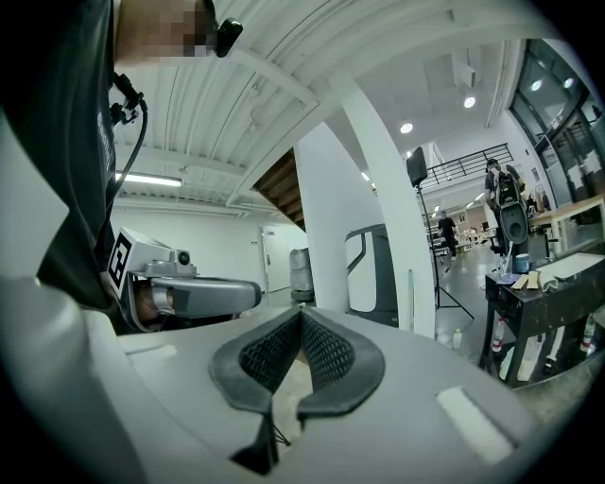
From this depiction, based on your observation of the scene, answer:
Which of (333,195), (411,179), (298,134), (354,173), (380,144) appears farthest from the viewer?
(354,173)

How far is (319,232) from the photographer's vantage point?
1.541m

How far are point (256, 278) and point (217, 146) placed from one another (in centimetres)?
321.5

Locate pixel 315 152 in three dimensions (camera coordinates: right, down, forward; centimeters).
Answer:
(18.3, -119.3, 188.9)

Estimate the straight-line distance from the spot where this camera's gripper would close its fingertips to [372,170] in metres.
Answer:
0.947

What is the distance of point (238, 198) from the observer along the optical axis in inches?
122.60

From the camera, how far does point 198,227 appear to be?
2.940 m

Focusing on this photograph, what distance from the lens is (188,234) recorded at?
108.67 inches

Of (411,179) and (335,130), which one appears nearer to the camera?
(411,179)

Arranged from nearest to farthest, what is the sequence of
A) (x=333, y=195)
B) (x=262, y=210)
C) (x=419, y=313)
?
(x=419, y=313) < (x=333, y=195) < (x=262, y=210)

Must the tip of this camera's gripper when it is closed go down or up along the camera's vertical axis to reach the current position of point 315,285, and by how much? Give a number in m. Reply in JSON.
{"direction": "down", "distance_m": 0.475}

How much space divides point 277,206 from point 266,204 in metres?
0.701

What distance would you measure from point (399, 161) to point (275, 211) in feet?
11.447

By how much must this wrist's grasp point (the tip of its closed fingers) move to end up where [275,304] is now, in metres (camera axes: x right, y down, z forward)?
(-0.546, 1.377, 2.614)

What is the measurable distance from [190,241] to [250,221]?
65.96 inches

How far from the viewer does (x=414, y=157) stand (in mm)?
1180

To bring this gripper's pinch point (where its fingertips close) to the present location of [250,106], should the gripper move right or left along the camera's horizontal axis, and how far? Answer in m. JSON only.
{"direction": "left", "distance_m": 0.578}

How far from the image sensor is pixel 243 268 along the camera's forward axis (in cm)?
353.1

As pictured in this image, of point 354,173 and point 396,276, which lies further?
point 354,173

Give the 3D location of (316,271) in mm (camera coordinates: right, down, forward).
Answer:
(140, 376, 1429)

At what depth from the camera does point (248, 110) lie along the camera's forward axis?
1278mm

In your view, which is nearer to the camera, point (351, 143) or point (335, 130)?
point (335, 130)

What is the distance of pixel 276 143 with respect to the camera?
5.321 feet

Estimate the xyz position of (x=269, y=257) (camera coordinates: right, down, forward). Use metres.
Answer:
(-0.960, 0.659, 4.093)

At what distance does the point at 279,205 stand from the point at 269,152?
137.1 cm

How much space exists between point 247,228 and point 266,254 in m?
0.929

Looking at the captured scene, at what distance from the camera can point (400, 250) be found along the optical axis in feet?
2.276
